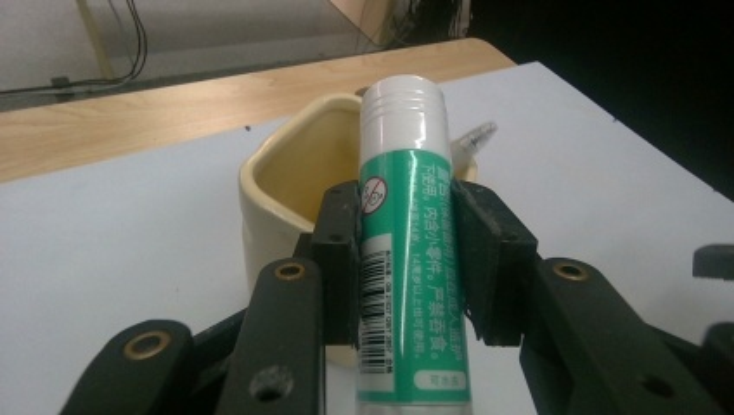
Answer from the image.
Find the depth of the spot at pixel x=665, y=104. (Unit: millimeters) 870
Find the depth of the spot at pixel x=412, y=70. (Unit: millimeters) 462
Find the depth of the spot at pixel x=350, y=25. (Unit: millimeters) 1921
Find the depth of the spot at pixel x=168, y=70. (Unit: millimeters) 1405
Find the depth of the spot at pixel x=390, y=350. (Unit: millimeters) 78
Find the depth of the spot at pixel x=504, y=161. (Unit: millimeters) 352
